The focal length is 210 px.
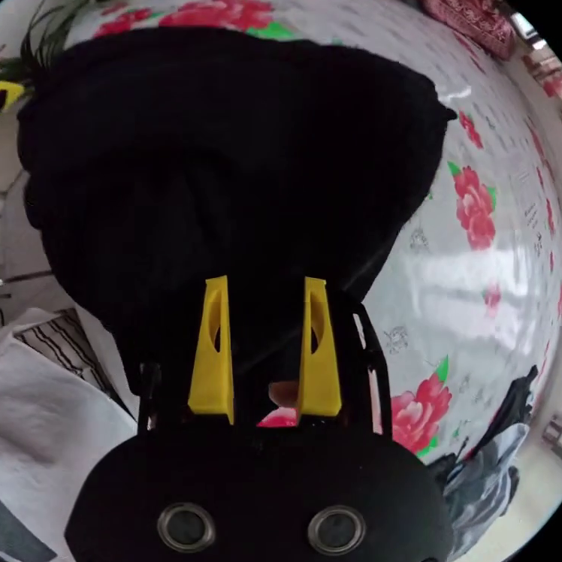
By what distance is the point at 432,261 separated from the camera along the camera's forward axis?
0.269m

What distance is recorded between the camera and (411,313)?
0.268 meters

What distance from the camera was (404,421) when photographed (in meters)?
0.280

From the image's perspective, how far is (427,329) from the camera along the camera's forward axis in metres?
0.279
